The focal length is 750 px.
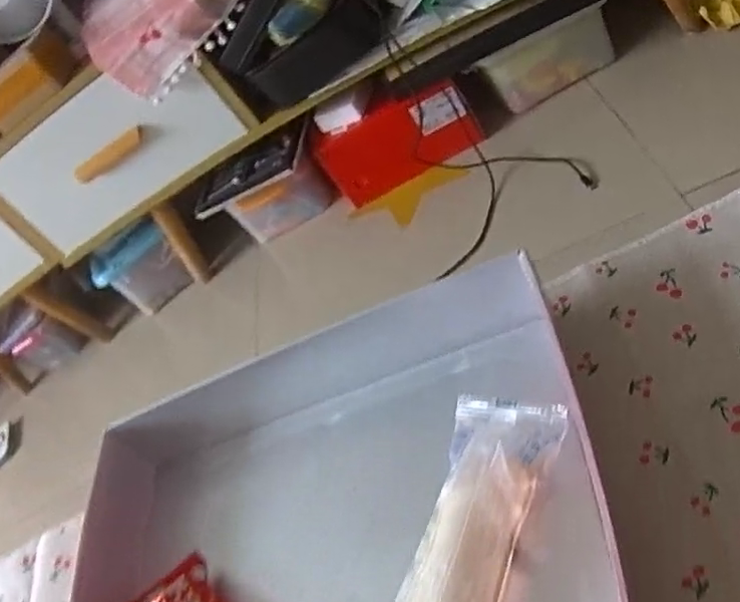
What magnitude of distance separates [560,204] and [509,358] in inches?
23.80

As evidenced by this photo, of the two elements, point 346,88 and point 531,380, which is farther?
point 346,88

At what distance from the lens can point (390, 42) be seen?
958 mm

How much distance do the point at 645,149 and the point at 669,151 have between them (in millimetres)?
32

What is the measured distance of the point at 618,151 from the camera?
93.0 cm

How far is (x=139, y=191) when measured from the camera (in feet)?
3.50

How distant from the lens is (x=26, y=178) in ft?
3.33

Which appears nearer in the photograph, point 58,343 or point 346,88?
point 346,88

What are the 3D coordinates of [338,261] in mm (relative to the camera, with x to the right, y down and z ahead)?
(-44, -57, 1068)

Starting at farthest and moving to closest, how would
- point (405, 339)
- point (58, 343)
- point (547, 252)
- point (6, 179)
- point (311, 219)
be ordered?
point (58, 343) → point (311, 219) → point (6, 179) → point (547, 252) → point (405, 339)

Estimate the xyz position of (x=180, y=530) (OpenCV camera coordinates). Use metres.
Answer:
(-0.101, 0.121, 0.378)

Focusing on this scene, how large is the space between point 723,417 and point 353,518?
0.17 meters

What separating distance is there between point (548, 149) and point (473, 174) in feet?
0.36

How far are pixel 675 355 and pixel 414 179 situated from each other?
818 millimetres

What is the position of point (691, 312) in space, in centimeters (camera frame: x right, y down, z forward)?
(14.5, 0.0, 32.0)

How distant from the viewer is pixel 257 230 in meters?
1.18

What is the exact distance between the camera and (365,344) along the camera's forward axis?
36.9cm

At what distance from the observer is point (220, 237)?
125.1cm

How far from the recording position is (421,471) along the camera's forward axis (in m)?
0.33

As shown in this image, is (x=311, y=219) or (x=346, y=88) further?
(x=311, y=219)

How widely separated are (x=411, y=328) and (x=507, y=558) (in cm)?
12.9

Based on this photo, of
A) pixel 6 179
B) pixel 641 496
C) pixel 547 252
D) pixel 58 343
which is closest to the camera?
pixel 641 496

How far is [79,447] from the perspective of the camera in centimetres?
111.5
